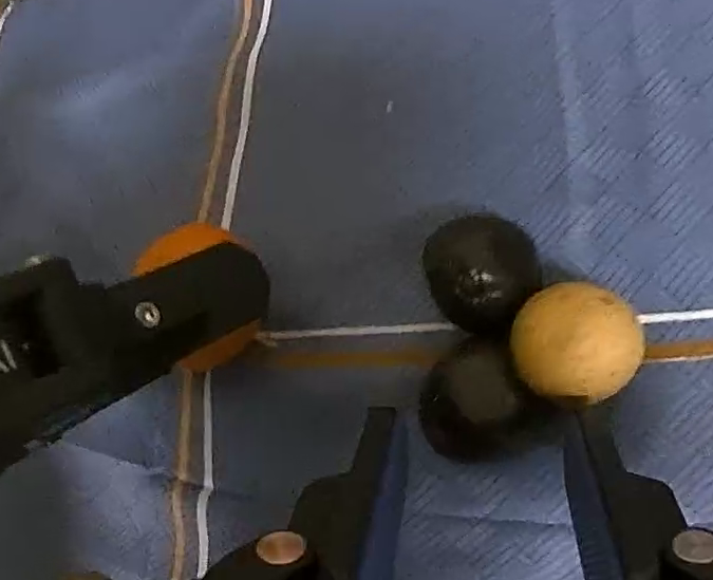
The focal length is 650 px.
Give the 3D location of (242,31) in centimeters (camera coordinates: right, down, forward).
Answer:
(-4.2, -8.8, 21.1)

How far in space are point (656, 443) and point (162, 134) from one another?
7.16 inches

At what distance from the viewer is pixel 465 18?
0.17 meters

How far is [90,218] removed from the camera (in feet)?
0.73

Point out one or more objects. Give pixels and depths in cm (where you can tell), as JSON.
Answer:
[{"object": "tan fruit", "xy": [576, 342], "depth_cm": 11.8}, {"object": "orange", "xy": [187, 239]}]

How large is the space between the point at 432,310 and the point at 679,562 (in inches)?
3.66

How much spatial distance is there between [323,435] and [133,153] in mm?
126

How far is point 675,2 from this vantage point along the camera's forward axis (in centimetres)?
14.1

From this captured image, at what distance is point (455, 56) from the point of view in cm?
16.8

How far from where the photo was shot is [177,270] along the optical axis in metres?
0.13

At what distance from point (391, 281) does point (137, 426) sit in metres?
0.09

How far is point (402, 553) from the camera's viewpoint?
0.14 m

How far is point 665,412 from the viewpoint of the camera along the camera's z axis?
0.407 feet

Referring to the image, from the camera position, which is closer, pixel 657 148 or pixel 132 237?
pixel 657 148

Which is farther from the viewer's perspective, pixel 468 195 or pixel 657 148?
pixel 468 195

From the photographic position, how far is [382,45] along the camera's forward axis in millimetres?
181

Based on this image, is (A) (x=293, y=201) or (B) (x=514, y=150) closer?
(B) (x=514, y=150)

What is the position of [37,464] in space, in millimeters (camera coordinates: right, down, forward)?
(-117, 62, 208)
